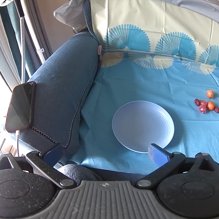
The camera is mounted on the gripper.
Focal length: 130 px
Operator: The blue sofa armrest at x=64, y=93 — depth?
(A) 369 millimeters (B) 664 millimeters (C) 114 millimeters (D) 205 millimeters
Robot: (A) 369 millimeters
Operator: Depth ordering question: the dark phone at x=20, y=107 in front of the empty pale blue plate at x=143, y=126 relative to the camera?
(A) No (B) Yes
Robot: (B) Yes
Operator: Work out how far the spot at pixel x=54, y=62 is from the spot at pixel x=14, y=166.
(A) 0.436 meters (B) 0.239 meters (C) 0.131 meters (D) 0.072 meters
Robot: (A) 0.436 meters
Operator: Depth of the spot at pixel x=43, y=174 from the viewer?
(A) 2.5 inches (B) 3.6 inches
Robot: (A) 2.5 inches
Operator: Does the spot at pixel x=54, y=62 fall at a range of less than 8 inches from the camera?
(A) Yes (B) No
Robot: (B) No
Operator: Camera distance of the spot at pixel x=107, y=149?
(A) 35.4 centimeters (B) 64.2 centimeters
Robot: (A) 35.4 centimeters
